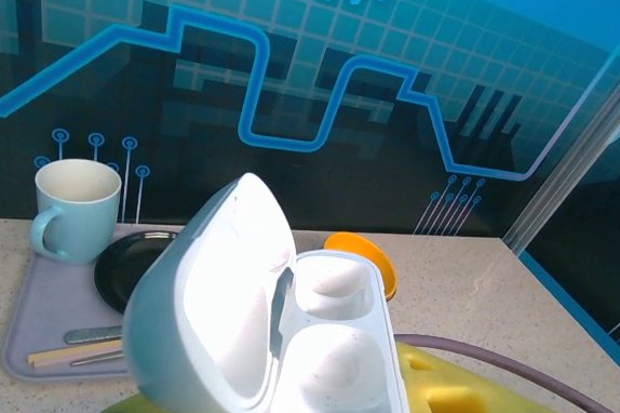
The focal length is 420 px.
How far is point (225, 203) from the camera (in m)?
0.07
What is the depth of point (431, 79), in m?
0.61
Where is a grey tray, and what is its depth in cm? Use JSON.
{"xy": [58, 302], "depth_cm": 44.5}
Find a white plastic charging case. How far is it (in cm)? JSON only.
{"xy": [244, 330], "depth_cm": 6.2}
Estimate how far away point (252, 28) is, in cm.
48.3
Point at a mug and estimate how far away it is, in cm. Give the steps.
Pixel: (78, 189)
Edge pixels: (67, 263), (80, 159)
Size in the image = sqrt((80 - 67)^2 + (263 - 159)^2) = 105 px
Physical size: about 12.0 cm
Depth = focal length * physical size / size in the image = 420 * 12.0 / 105 = 48.0 cm
